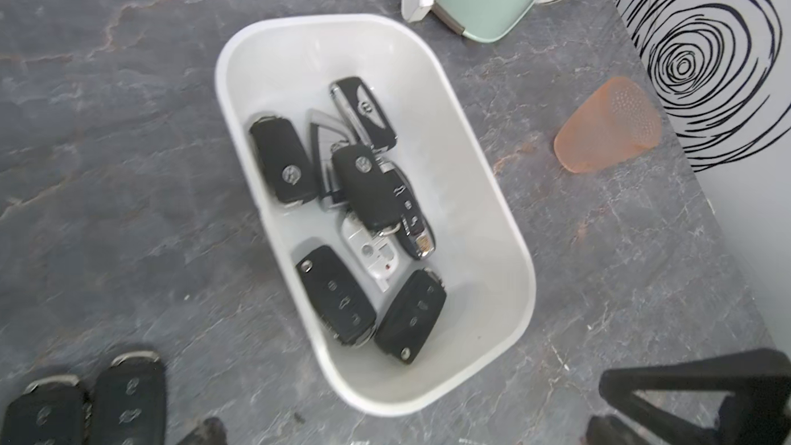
Prompt: What would a ruler say the white storage box is, lengthwise?
Response: 9.7 inches

Prompt: Along the viewing direction, how far away is the white storage box?
Response: 11.0 inches

